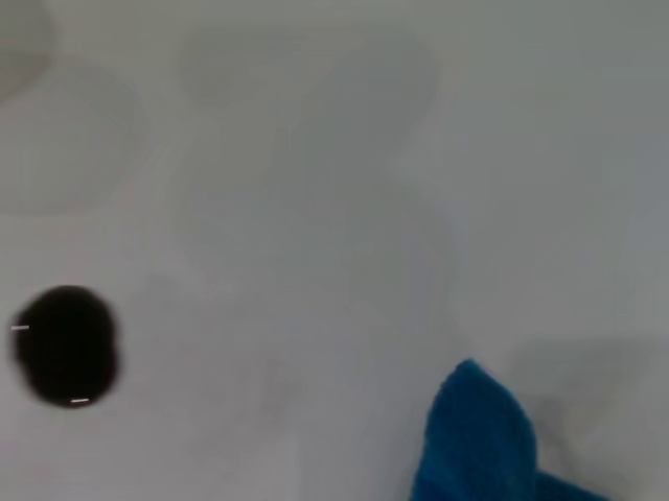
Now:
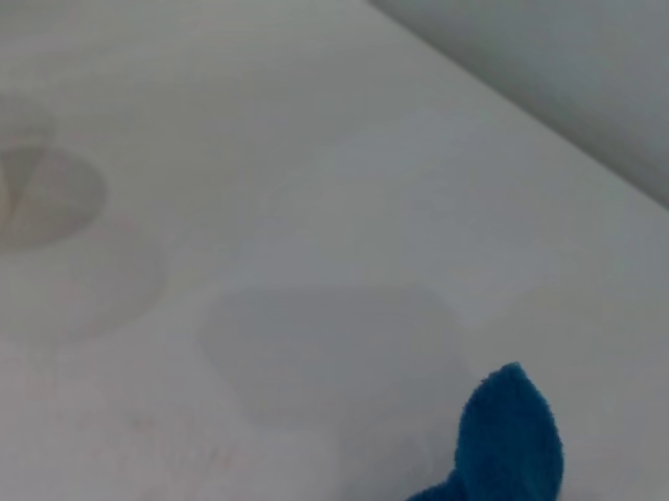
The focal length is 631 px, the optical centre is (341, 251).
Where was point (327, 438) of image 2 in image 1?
[332, 271]
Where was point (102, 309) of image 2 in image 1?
[89, 168]
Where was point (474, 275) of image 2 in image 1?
[464, 83]
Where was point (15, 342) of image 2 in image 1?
[11, 214]
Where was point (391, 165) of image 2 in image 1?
out of view
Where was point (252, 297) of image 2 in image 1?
[238, 138]
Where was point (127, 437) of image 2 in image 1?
[144, 292]
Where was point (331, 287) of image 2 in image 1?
[318, 116]
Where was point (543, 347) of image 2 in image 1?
[534, 153]
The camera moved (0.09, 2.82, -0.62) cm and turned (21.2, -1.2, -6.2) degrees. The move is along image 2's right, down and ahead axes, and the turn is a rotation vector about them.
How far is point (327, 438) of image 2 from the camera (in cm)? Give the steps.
Match in image 1: (332, 271)
Lens distortion: small
Without the rotation = (332, 271) rotated by (-21.2, 1.2, 6.2) degrees = (329, 518)
Shift in y = 518 − 438 = 80 px
Pixels from centre = 518 − 251 = 267 px
Depth = (focal length × move down − pixels from centre × move ahead) ÷ shift = (631 × 2.82 − 267 × (-0.62)) ÷ 80 = (1779.42 − (-165.54)) ÷ 80 = 1944.96 ÷ 80 = 24.3 cm
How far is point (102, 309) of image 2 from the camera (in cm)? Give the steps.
Match in image 1: (89, 168)
Lens distortion: small
Without the rotation = (89, 168) rotated by (-21.2, 1.2, 6.2) degrees = (99, 377)
Shift in y = 377 − 309 = 68 px
Pixels from centre = 377 − 251 = 126 px
Depth = (focal length × move down − pixels from centre × move ahead) ÷ shift = (631 × 2.82 − 126 × (-0.62)) ÷ 68 = (1779.42 − (-78.12)) ÷ 68 = 1857.54 ÷ 68 = 27.3 cm
